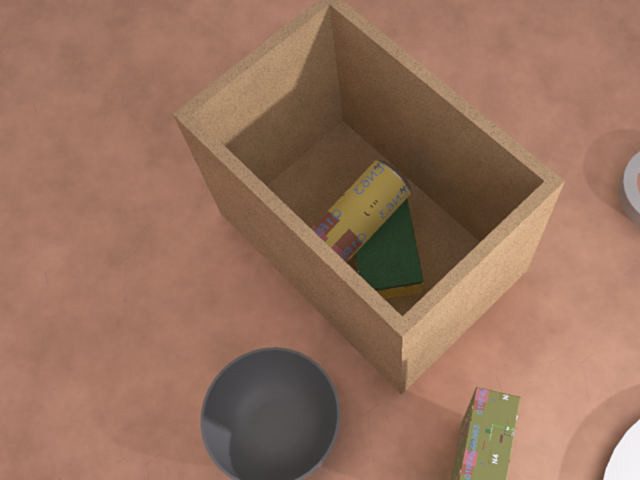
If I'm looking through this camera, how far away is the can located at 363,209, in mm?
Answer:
841
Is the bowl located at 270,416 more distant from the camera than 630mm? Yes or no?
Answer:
Yes
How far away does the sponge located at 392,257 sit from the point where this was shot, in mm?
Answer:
862
